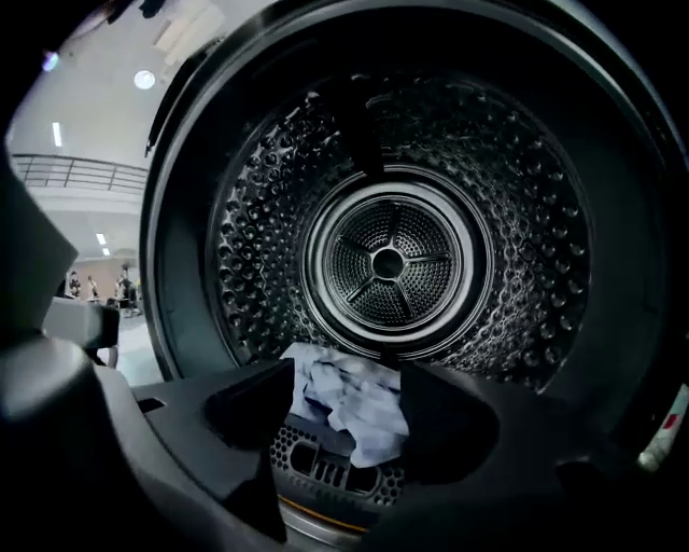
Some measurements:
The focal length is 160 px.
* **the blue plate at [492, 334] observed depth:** can't see any blue plate
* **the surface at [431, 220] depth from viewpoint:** 42.7 cm
